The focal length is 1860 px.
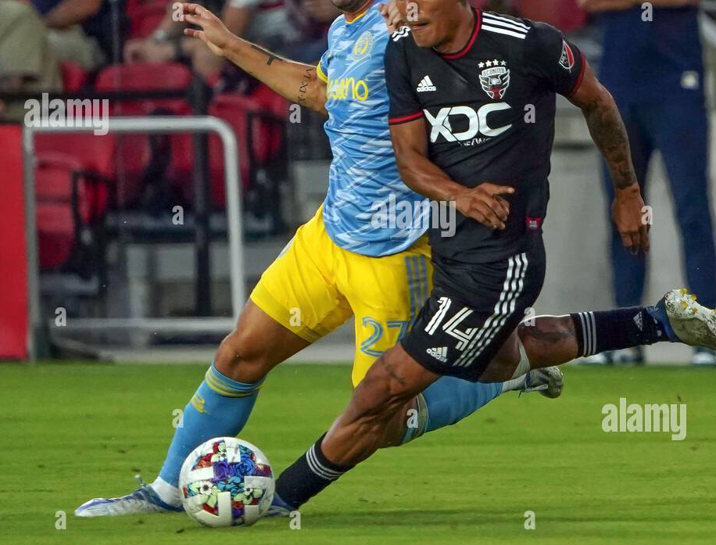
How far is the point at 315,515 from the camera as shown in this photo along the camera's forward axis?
22.7 ft

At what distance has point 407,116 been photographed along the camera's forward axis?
21.7ft

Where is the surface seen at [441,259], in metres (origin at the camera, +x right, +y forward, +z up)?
(0.30, 6.73, 0.05)

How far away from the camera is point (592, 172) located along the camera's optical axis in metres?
14.0

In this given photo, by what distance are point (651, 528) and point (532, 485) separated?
3.99ft

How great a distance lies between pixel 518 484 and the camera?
7704 mm

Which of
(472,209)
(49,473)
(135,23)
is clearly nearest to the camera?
(472,209)

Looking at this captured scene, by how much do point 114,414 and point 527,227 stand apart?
410cm

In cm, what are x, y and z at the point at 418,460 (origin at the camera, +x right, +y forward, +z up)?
(28, 856, -86)

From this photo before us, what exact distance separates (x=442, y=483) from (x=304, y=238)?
135 cm

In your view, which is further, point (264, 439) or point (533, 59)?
point (264, 439)

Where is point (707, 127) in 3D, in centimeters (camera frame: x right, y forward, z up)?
(231, 1218, 95)

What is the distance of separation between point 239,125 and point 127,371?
2245 millimetres

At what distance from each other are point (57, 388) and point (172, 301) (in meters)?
2.02

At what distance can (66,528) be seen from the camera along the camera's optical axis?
6618 millimetres

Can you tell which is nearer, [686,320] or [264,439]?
[686,320]

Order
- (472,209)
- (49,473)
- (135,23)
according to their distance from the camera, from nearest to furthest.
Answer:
(472,209), (49,473), (135,23)

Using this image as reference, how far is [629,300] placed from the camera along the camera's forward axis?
39.9 feet

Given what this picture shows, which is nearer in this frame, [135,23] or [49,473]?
[49,473]

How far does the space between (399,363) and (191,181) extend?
6.74m

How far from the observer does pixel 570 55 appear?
6.69m

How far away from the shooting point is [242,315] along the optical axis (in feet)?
23.0

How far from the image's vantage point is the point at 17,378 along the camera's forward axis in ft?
38.6
